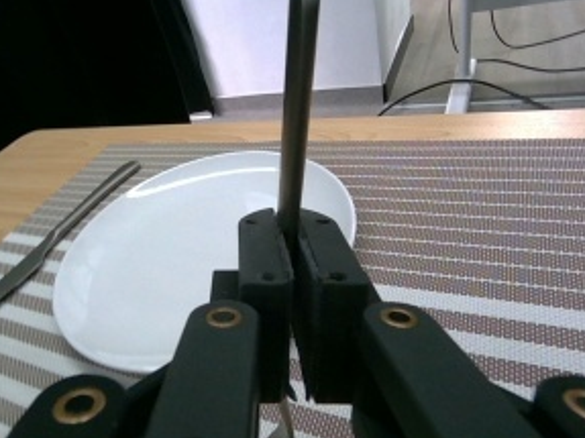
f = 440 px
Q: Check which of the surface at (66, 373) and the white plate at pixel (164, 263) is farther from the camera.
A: Probably the white plate at pixel (164, 263).
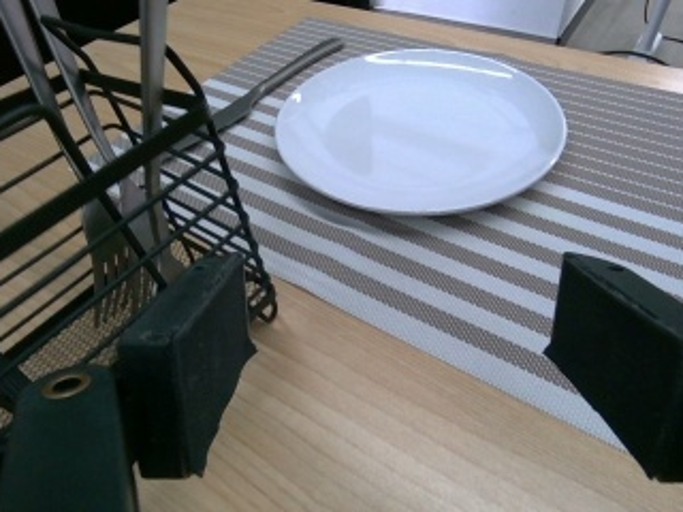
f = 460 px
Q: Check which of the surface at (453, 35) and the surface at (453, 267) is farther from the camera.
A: Probably the surface at (453, 35).
